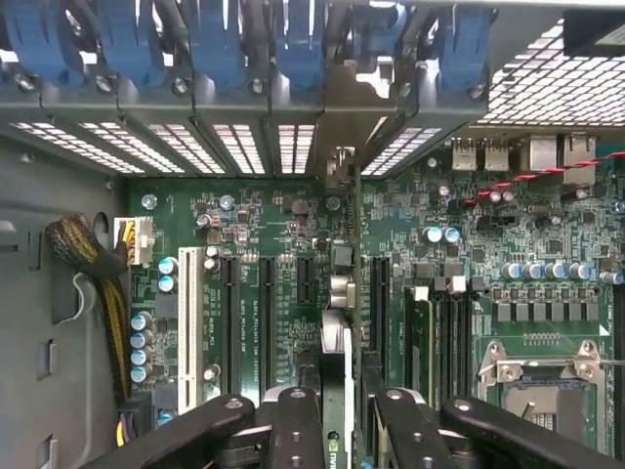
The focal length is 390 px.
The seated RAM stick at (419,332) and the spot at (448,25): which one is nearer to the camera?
The spot at (448,25), it seems.
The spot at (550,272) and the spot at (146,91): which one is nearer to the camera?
The spot at (146,91), it seems.
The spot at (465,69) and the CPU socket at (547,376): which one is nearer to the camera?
The spot at (465,69), it seems.
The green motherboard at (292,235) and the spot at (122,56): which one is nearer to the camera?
The spot at (122,56), it seems.
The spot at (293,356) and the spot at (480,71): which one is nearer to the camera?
The spot at (480,71), it seems.
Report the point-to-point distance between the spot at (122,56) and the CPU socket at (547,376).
It comes to 251 mm.
